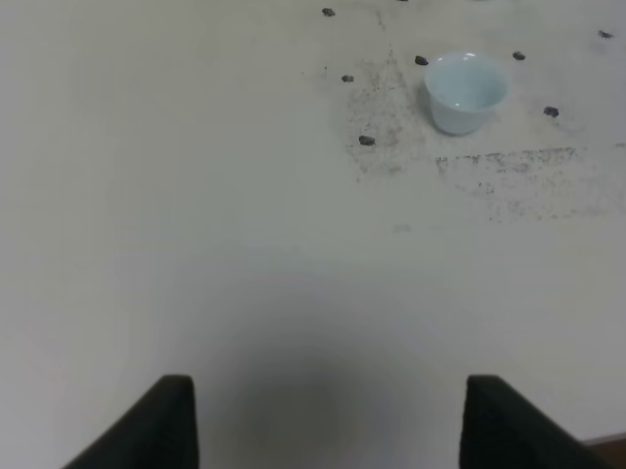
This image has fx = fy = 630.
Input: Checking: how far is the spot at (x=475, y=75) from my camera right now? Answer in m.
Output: 0.439 metres.
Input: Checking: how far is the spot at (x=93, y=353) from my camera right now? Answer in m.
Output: 0.346 metres.
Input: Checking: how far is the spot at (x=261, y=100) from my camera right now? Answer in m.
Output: 0.464 metres.
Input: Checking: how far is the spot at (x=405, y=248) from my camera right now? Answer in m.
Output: 0.393 metres.
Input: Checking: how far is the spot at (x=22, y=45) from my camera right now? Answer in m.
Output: 0.487 metres.
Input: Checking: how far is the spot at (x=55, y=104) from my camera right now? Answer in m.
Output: 0.453 metres.
